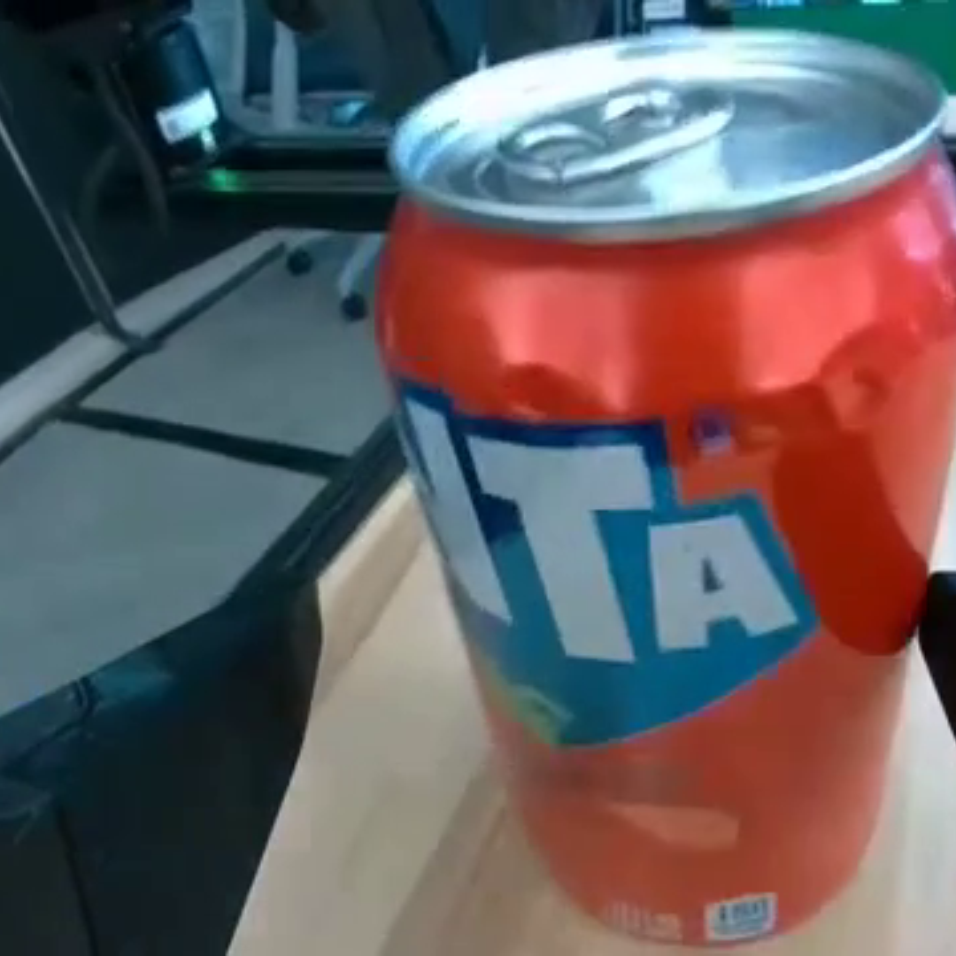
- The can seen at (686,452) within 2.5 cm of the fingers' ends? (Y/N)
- N
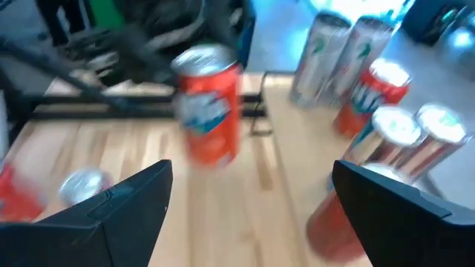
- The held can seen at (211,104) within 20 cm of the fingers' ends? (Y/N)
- Y
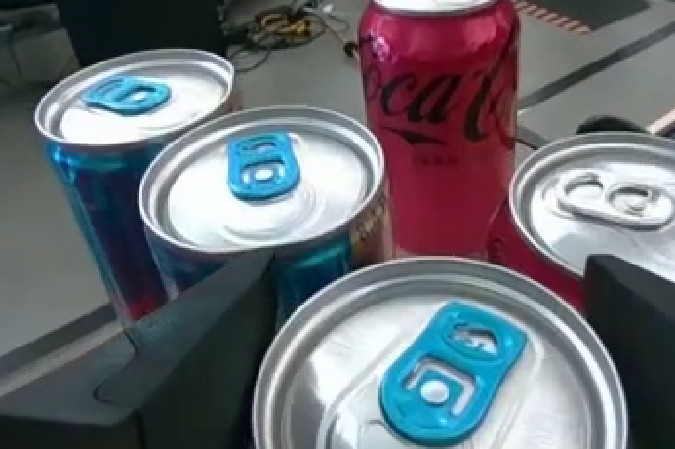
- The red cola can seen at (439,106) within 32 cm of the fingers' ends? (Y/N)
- Y
